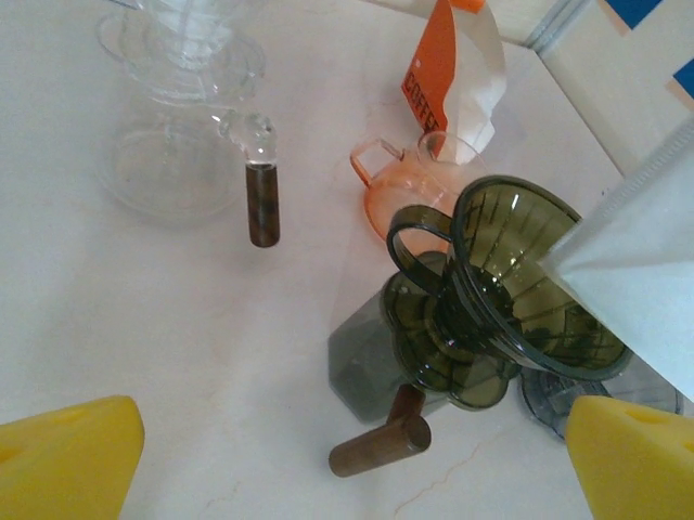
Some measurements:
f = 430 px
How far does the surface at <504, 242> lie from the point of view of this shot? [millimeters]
Around 241 mm.
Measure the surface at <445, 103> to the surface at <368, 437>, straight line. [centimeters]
About 37.0 cm, straight-line.
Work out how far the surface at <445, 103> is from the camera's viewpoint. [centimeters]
The depth is 47.1 cm.
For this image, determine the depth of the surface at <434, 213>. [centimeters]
About 19.4 cm.
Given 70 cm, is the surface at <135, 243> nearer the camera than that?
Yep
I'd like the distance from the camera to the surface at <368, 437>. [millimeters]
Estimated at 243 mm.
